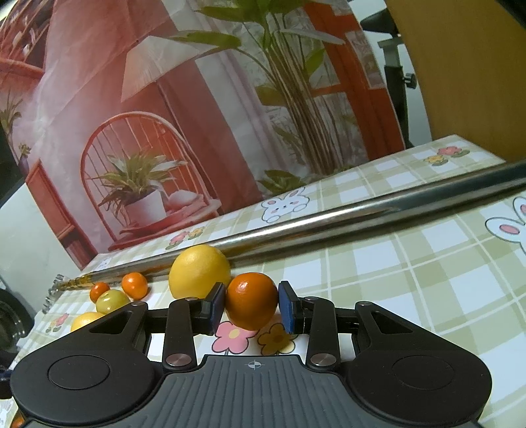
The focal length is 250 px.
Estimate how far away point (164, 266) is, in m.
0.311
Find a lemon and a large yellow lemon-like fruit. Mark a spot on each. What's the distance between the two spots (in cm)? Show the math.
Lemon: pixel (201, 266), depth ≈ 21.2 cm
Large yellow lemon-like fruit: pixel (79, 320), depth ≈ 20.6 cm
Offset in the image plane ≈ 15.8 cm
Depth offset = 21.2 − 20.6 = 0.6 cm
Total distance = √(offset in the image plane² + depth offset²) = √(15.8² + 0.6²) = 15.8 cm
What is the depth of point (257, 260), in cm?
26.1
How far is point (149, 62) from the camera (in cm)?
46.7
